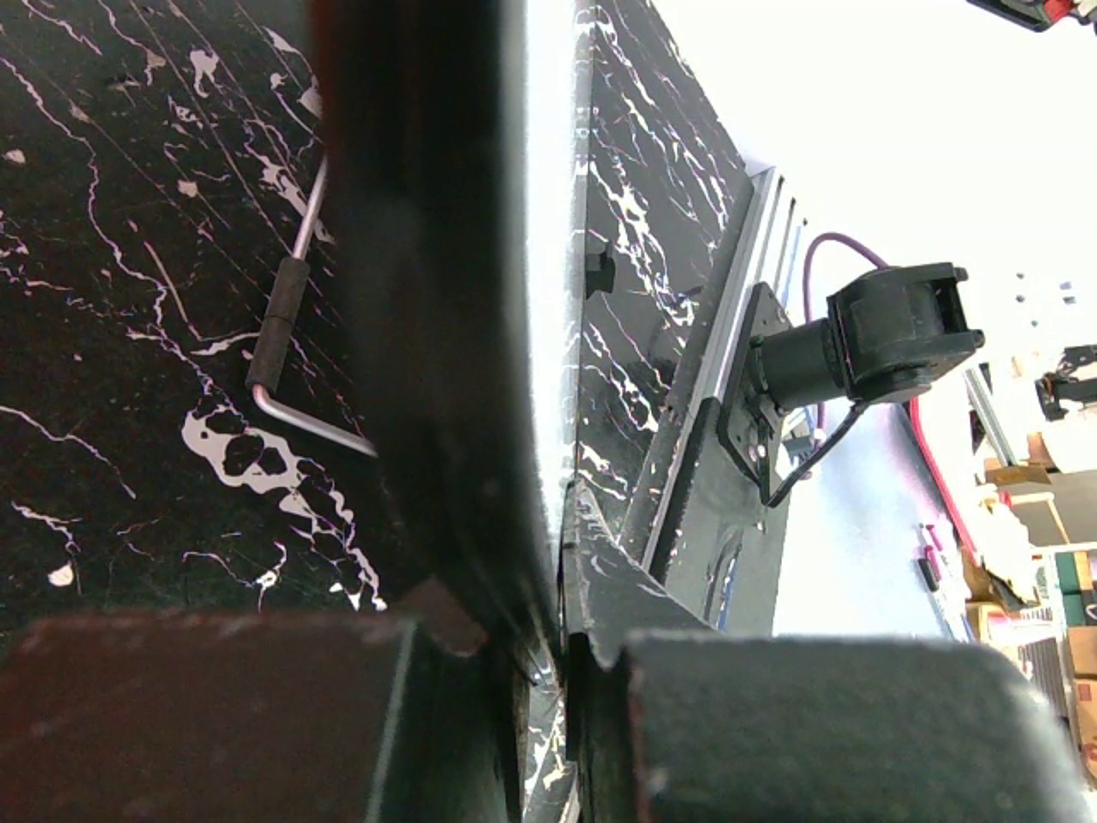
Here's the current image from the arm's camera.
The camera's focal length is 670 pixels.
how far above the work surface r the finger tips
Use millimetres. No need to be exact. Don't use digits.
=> one hundred twenty-four millimetres
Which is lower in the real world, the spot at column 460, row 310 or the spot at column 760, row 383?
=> the spot at column 760, row 383
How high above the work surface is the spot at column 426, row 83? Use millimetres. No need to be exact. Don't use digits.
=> two hundred two millimetres
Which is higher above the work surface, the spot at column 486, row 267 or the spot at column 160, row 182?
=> the spot at column 486, row 267
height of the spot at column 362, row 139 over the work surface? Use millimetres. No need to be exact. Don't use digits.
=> one hundred ninety-eight millimetres
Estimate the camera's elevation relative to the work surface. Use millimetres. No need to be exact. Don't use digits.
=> two hundred twenty-six millimetres
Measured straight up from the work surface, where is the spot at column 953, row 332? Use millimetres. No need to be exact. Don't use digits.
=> one hundred fifty millimetres
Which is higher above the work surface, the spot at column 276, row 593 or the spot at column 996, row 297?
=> the spot at column 996, row 297
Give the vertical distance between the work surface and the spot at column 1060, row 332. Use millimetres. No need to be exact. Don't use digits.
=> two hundred two millimetres
